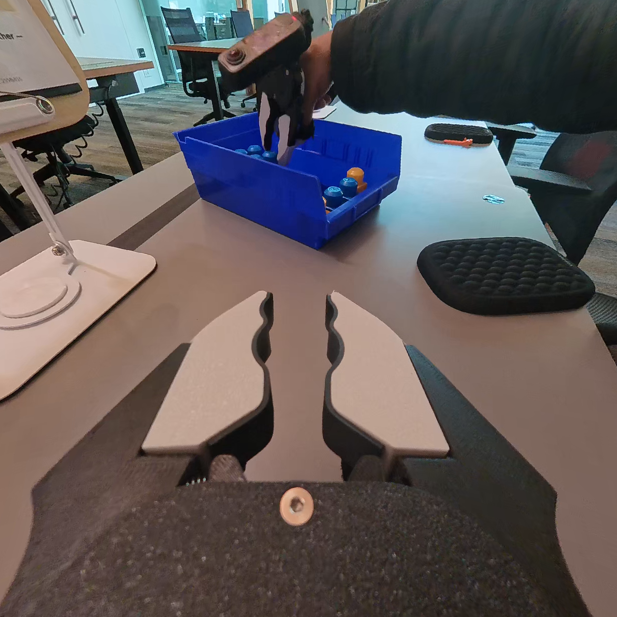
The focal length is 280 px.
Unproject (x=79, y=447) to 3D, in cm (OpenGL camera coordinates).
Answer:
(-5.2, -3.2, -6.0)

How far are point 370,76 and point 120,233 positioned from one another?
0.406 metres

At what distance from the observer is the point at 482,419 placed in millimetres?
70

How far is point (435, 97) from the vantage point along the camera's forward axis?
0.343 metres

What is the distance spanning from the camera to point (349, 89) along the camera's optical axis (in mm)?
378

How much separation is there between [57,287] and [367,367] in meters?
0.378

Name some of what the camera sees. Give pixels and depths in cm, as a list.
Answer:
- bare grey table (328, 271): 36.0 cm
- bin (257, 196): 39.7 cm

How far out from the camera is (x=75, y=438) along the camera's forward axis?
0.673ft

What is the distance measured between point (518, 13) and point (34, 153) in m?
2.582

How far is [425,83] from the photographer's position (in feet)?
1.106

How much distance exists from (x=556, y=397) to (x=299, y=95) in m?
0.458

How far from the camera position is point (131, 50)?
460.2cm

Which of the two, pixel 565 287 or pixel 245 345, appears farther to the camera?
pixel 565 287

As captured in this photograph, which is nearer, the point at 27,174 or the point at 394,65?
the point at 27,174

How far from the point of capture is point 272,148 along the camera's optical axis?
1.812 feet

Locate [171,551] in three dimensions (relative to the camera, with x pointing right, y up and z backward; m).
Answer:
(-0.022, -0.038, -0.042)

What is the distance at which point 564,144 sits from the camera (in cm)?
99.0

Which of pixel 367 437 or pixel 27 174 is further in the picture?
pixel 27 174
